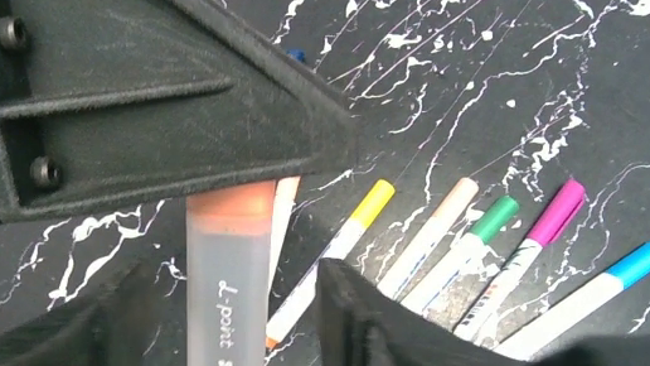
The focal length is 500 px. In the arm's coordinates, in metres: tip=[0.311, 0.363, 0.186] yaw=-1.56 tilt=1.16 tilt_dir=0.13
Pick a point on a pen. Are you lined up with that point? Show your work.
Pen: at (570, 198)
Where the gripper would land, going straight down: (234, 266)
Gap right in the picture ≈ 0.149 m
Gap up in the picture ≈ 0.053 m
Picture right, in the arm's axes = (cos(yaw), sin(yaw)) = (cos(-1.56), sin(-1.56)) = (0.011, -1.000)
Picture up, in the arm's axes = (-sin(yaw), cos(yaw)) = (1.000, 0.011)
Move = gap right × picture right + gap up × picture up = 0.149 × (0.011, -1.000) + 0.053 × (1.000, 0.011) = (0.055, -0.148) m
Target = tip + move = (0.311, 0.363) + (0.055, -0.148) = (0.366, 0.215) m
Distance to move = √(0.055² + (-0.148)²) = 0.158 m
Lined up (within 0.02 m)? 0.158 ≥ 0.02, so no
